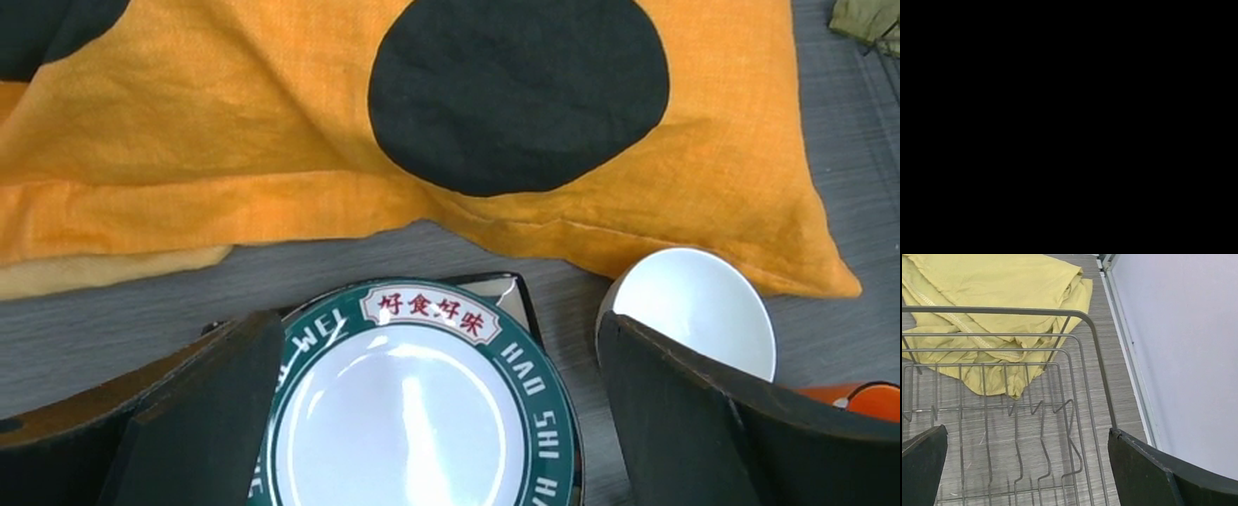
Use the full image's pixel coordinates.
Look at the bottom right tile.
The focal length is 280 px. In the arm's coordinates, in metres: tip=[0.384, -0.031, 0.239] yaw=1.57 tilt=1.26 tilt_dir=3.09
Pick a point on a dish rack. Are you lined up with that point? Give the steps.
Dish rack: pixel (974, 310)
Spot straight below the gripper: (1000, 480)
Gap right in the image ≈ -0.042 m
Gap up in the image ≈ 0.163 m
Image right, in the arm's axes = (cos(yaw), sin(yaw)) = (cos(1.57), sin(1.57)) = (0.001, 1.000)
Image up, in the arm's axes = (-sin(yaw), cos(yaw)) = (-1.000, 0.001)
Move = gap right × image right + gap up × image up = -0.042 × (0.001, 1.000) + 0.163 × (-1.000, 0.001) = (-0.163, -0.042) m
New position = tip + move = (0.384, -0.031) + (-0.163, -0.042) = (0.221, -0.073) m
Length of the move = √((-0.163)² + (-0.042)²) = 0.168 m
Lined up (within 0.02 m)? 0.168 ≥ 0.02, so no
